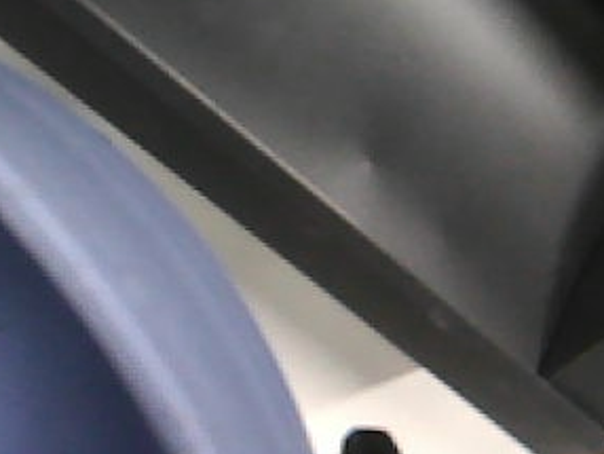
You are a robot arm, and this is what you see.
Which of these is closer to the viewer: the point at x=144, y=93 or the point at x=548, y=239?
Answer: The point at x=144, y=93.
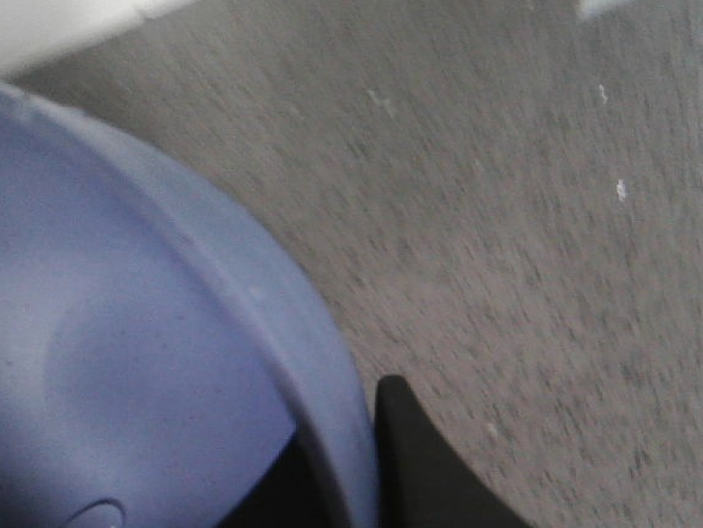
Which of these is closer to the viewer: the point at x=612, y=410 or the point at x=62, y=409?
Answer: The point at x=62, y=409.
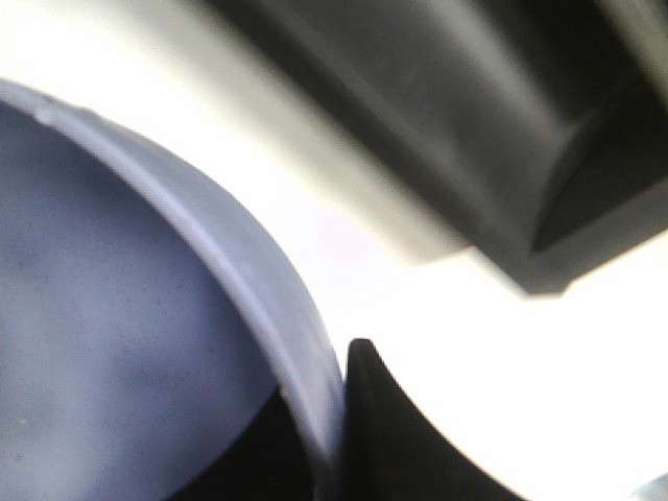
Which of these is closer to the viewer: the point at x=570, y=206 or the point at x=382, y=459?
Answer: The point at x=382, y=459.
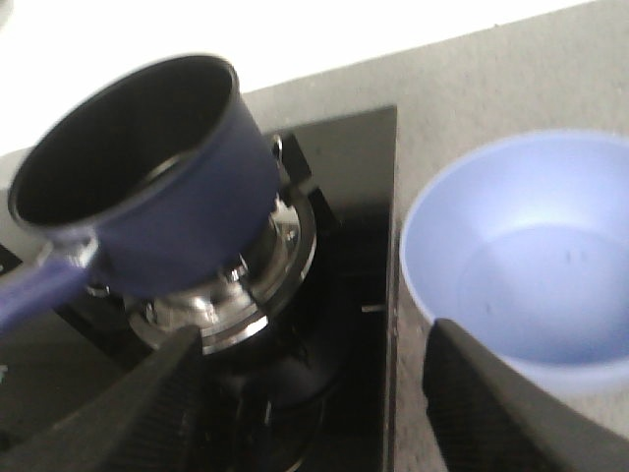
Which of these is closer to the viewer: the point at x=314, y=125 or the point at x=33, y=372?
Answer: The point at x=33, y=372.
